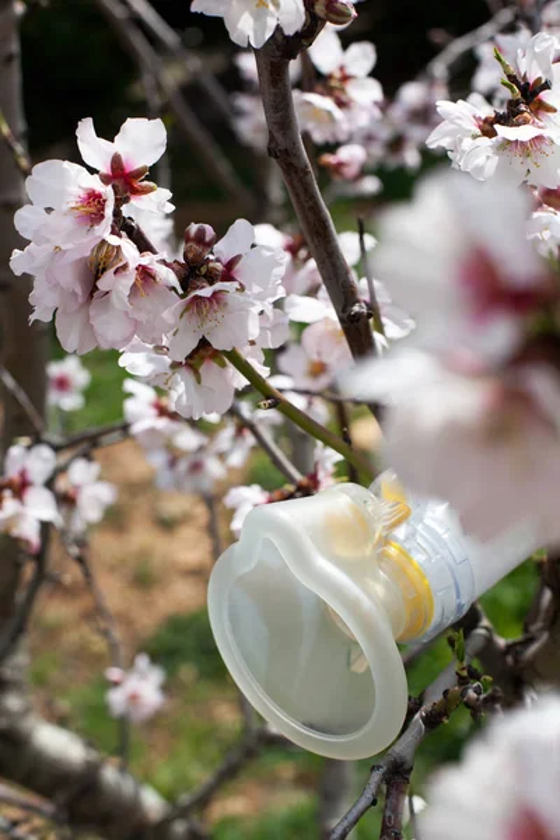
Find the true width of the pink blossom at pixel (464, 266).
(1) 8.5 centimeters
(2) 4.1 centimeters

(2)

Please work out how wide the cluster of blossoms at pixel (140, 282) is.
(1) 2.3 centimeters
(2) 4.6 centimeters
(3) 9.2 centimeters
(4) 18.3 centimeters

(3)

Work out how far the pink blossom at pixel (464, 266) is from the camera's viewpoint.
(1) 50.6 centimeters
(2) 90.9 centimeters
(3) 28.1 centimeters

(3)

